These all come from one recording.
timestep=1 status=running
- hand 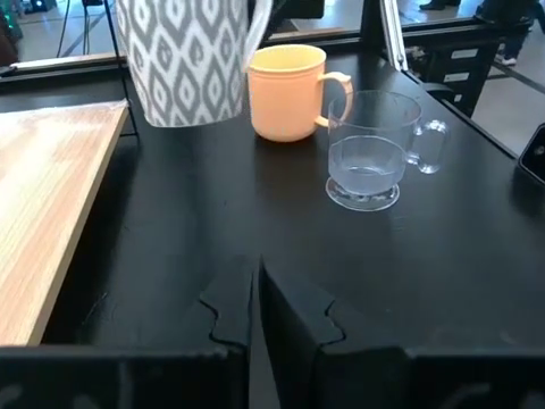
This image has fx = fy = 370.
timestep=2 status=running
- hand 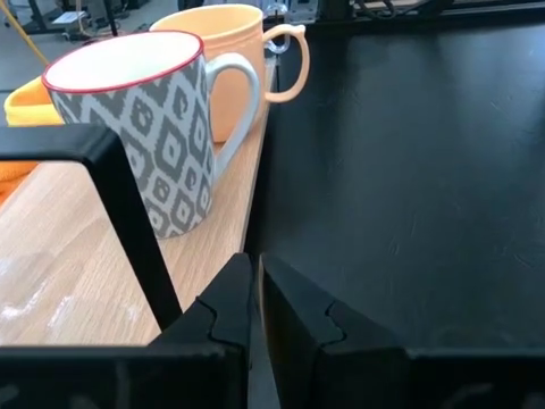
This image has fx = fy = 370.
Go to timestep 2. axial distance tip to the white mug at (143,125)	74 millimetres
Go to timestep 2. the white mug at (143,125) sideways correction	46 millimetres left
